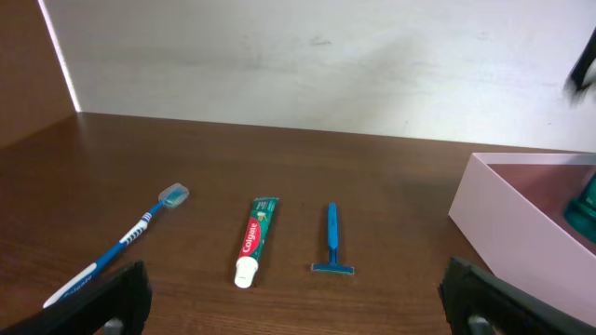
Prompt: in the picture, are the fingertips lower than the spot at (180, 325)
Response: No.

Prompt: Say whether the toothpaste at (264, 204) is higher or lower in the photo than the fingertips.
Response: The toothpaste at (264, 204) is higher in the photo.

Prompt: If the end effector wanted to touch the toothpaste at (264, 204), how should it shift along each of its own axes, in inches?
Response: It's 1.7 inches left, 5.5 inches down and 10.1 inches forward.

